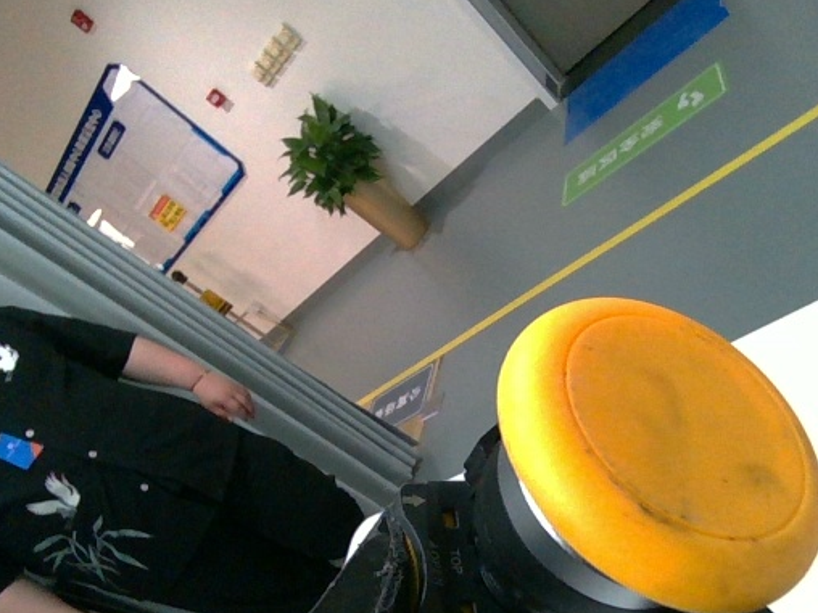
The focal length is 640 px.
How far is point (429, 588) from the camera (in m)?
0.084
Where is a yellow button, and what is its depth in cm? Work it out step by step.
Position in the image: (667, 460)
Edge pixels: (531, 325), (793, 586)
Size in pixels = sqrt((793 - 531)^2 + (586 - 325)^2) = 370 px
Physical size ≈ 4.0 cm
Distance = focal length * physical size / size in pixels = 640 * 4.0 / 370 = 6.9 cm
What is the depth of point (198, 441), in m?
1.192
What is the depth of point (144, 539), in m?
1.093
